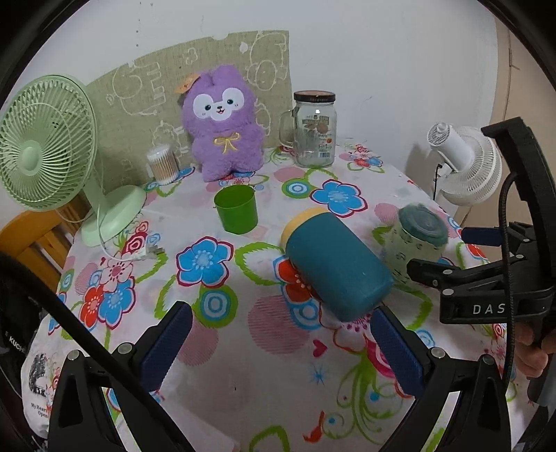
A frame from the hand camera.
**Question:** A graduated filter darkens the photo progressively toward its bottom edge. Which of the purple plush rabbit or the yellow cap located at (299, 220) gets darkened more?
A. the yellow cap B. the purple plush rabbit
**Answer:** A. the yellow cap

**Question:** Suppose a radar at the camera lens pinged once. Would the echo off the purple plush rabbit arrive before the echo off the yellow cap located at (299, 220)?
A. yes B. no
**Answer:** B. no

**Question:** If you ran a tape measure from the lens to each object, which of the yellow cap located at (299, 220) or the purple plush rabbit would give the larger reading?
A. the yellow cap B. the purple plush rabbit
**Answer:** B. the purple plush rabbit

